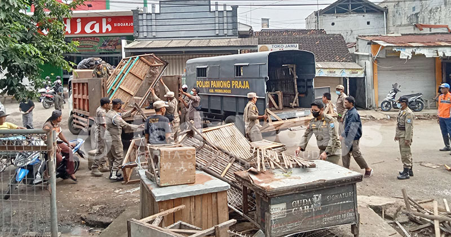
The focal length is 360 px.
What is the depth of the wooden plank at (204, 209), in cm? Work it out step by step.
Edges: (205, 194), (205, 229)
Real span ≈ 38.3 cm
Span in pixels = 229 - 194 = 35 px
Distance = focal length · real span / span in pixels = 360 · 38.3 / 35 = 393.9 cm
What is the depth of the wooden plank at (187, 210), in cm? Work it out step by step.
Edges: (187, 196), (187, 222)
Real span ≈ 27.9 cm
Span in pixels = 222 - 196 = 26 px
Distance = focal length · real span / span in pixels = 360 · 27.9 / 26 = 386.3 cm
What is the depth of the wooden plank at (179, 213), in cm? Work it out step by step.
Edges: (178, 198), (178, 220)
Real span ≈ 24.1 cm
Span in pixels = 220 - 198 = 22 px
Distance = focal length · real span / span in pixels = 360 · 24.1 / 22 = 394.4 cm
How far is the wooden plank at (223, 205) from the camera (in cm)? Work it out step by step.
Edges: (221, 191), (223, 222)
Real span ≈ 34.4 cm
Span in pixels = √((223 - 221)² + (222 - 191)²) = 31 px
Distance = focal length · real span / span in pixels = 360 · 34.4 / 31 = 399.5 cm
